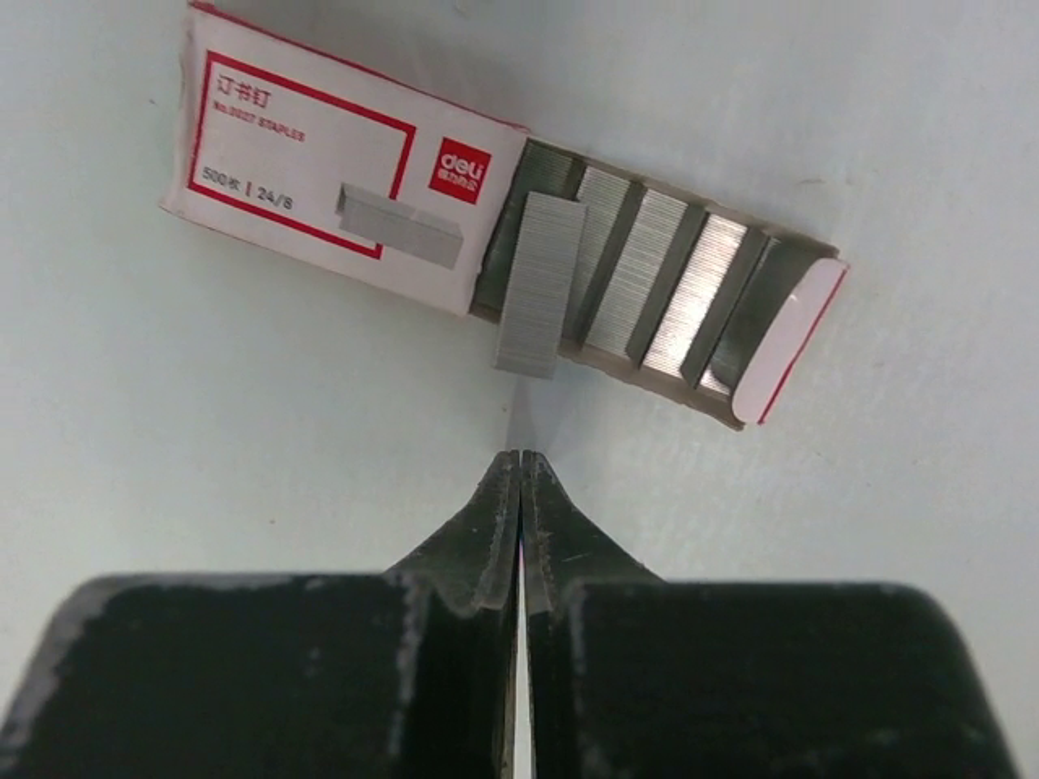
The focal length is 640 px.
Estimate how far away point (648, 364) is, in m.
0.135
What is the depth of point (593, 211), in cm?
12.5
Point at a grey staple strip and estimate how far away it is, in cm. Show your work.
Pixel: (554, 223)
Edge pixels: (521, 374), (557, 198)
Size in pixels = √((557 - 521)² + (374 - 198)²) = 180 px
Real size ≈ 3.7 cm
Depth = focal length × real size / size in pixels = 640 × 3.7 / 180 = 13.2 cm
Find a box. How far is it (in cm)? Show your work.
Pixel: (319, 161)
Edge pixels: (181, 106), (496, 218)
Size in pixels = √((496 - 181)² + (218 - 106)²) = 334 px
Real size ≈ 6.4 cm
Depth = focal length × real size / size in pixels = 640 × 6.4 / 334 = 12.3 cm
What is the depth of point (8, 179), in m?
0.140
